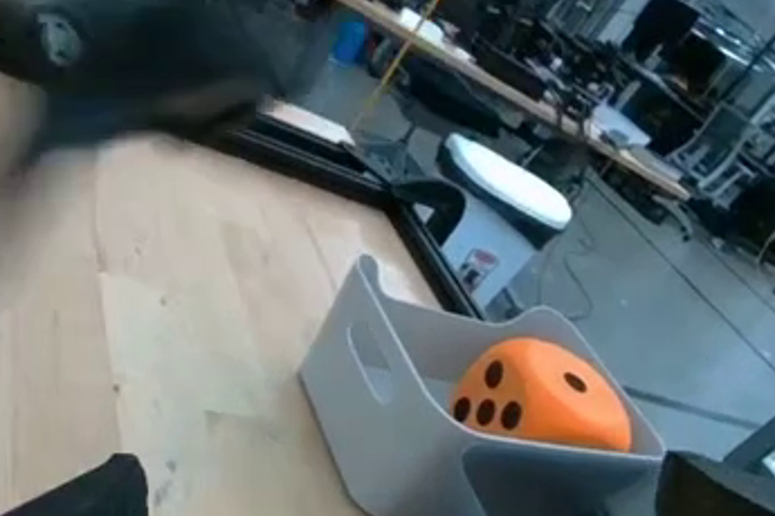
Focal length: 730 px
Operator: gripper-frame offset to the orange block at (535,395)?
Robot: Right by 103 millimeters; down by 107 millimeters; forward by 277 millimeters.
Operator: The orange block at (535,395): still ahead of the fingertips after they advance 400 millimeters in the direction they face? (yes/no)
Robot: No.
